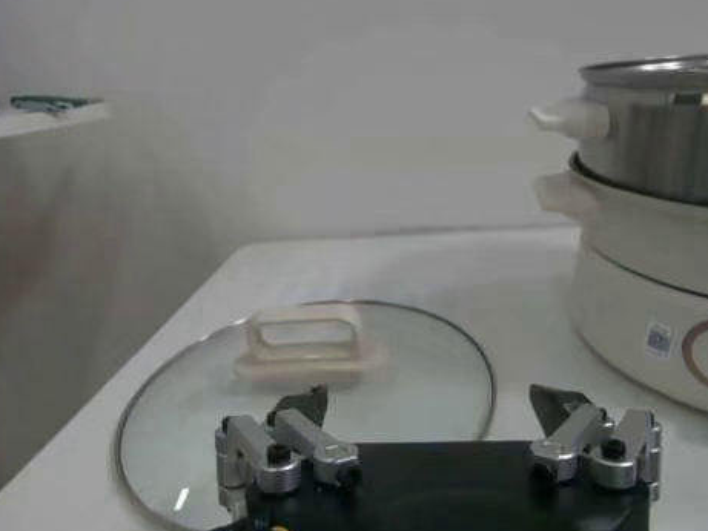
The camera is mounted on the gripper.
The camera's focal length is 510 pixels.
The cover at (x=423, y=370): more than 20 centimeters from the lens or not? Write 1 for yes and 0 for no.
1
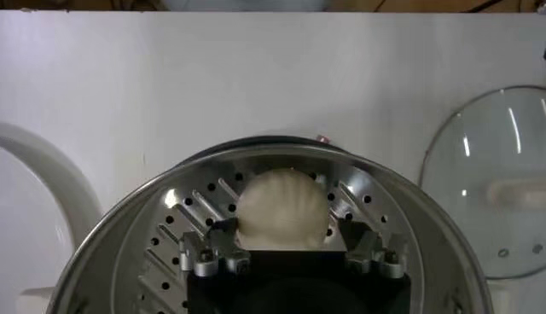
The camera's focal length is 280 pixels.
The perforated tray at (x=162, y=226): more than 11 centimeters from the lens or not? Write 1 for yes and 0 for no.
1
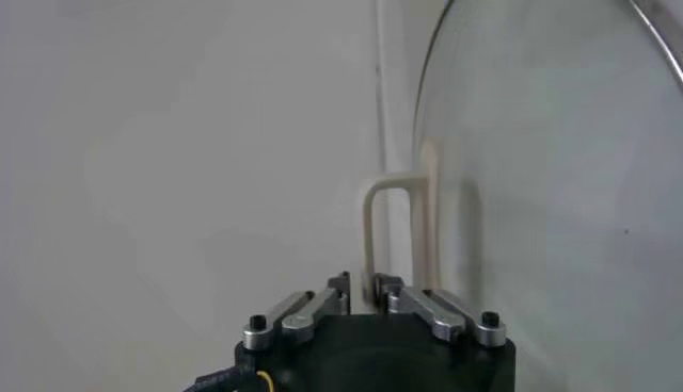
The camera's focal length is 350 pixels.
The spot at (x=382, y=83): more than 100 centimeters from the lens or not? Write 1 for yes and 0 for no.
0
